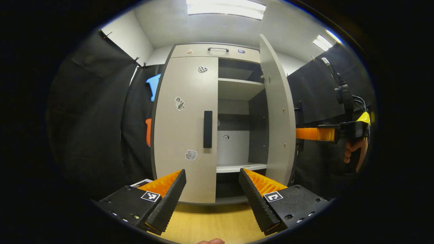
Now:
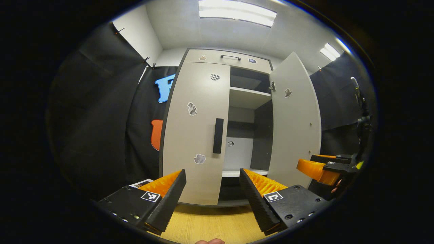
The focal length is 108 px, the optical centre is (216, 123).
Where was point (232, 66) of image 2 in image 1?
[220, 58]
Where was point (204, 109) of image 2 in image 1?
[192, 103]
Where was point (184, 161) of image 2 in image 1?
[177, 158]
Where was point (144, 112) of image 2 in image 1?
[138, 112]
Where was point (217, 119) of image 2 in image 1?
[205, 112]
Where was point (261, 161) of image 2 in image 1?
[259, 154]
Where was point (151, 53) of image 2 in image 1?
[141, 53]
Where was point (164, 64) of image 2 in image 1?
[155, 63]
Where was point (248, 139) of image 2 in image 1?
[244, 131]
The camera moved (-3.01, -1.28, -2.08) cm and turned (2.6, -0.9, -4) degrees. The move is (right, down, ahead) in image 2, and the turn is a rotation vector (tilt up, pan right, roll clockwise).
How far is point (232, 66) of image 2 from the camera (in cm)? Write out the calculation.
In image 1: (220, 58)
Lens distortion: too large to triangulate
Depth by eye ≈ 47.2 cm
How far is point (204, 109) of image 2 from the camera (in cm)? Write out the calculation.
In image 1: (192, 103)
Lens distortion: small
Corrected for the turn = (192, 103) rotated by (-2.6, 0.9, 4) degrees = (195, 107)
Disparity in x = 195 - 204 = -9 px, too small to triangulate
Depth by eye ≈ 40.9 cm
